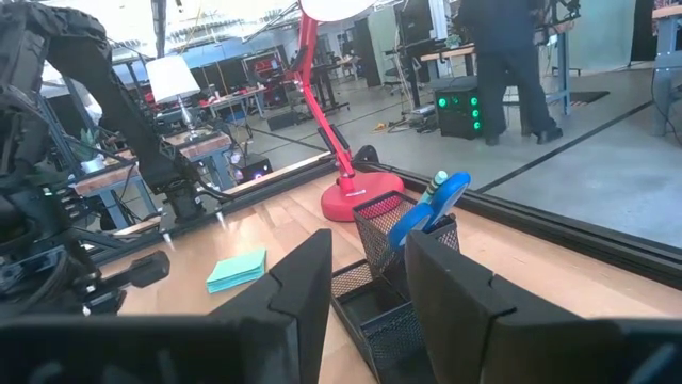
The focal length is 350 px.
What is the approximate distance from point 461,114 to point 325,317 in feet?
11.698

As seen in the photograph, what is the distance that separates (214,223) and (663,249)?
0.678 metres

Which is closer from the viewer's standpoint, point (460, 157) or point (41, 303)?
point (41, 303)

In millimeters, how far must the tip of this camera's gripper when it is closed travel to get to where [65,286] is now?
321

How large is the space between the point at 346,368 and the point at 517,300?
0.274m

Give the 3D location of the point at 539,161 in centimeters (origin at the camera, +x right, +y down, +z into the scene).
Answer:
(144.4, -21.3, 250.3)

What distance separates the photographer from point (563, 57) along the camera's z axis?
316.7cm

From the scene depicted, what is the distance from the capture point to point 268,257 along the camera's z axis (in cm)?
51.9

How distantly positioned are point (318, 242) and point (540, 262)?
0.341 meters

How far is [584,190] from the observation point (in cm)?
200.4

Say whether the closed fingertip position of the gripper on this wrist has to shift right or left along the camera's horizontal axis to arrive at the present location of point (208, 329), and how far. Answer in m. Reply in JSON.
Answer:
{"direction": "left", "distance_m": 0.024}

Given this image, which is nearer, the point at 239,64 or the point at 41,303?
the point at 41,303

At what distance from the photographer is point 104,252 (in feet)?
2.181

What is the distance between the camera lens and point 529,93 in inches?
112.20

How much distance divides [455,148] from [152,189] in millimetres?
2970

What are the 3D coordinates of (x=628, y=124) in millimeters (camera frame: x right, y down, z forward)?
(2268, -526, 2708)

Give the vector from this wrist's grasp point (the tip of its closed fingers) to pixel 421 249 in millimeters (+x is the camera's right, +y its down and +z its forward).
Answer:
(10, -3, -19)

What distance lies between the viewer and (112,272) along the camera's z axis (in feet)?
2.007

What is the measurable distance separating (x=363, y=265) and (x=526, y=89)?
9.952 ft

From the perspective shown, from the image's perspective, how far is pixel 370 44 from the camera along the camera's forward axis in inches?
175.85

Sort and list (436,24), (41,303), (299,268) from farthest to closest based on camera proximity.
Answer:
(436,24) → (41,303) → (299,268)

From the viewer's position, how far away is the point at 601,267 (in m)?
0.325

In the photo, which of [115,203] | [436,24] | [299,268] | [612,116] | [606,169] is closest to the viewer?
[299,268]

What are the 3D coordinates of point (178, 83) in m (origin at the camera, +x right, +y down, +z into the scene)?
(-0.859, -0.566, 1.822)

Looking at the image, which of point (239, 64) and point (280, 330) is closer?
point (280, 330)

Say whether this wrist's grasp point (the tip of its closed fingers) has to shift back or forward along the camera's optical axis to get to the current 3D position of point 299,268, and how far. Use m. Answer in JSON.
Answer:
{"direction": "back", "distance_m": 0.033}

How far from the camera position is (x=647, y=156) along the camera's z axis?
2.175 m
